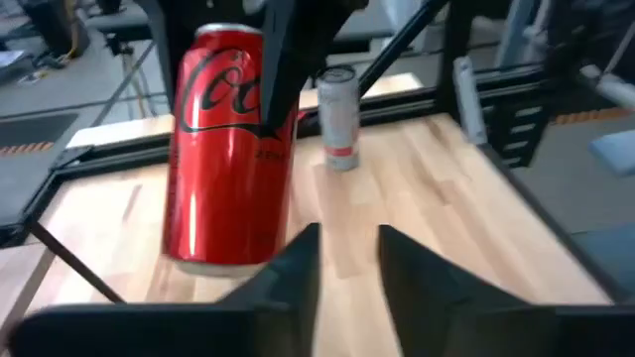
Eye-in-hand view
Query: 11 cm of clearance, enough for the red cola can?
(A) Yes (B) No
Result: A
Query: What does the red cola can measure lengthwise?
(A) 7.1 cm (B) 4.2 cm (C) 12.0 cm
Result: C
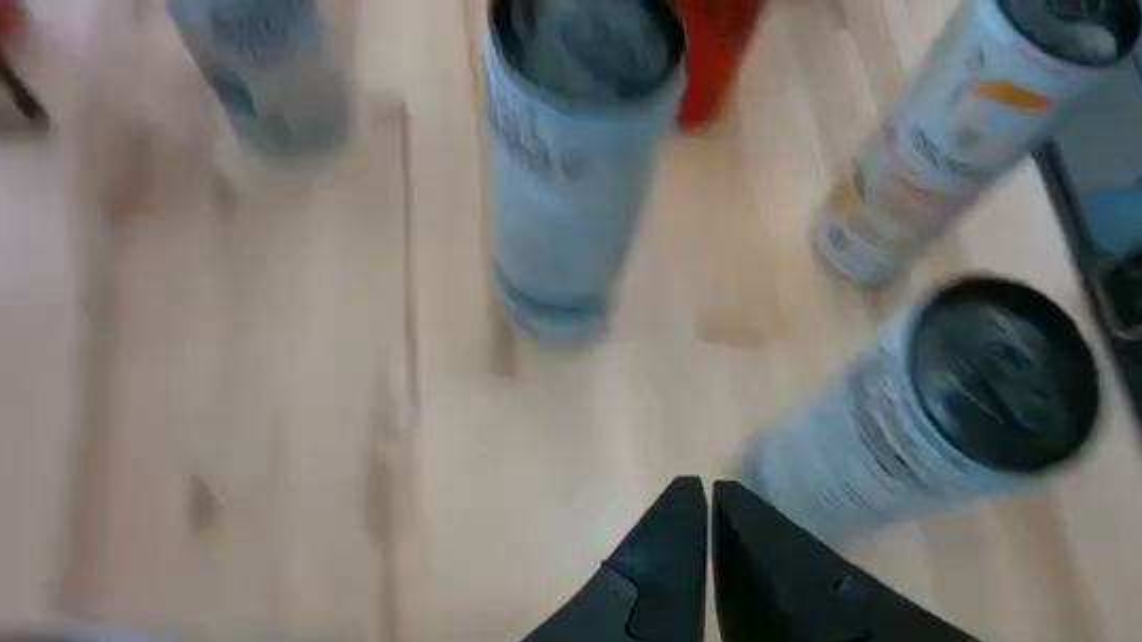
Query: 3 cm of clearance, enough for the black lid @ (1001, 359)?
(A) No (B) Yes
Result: A
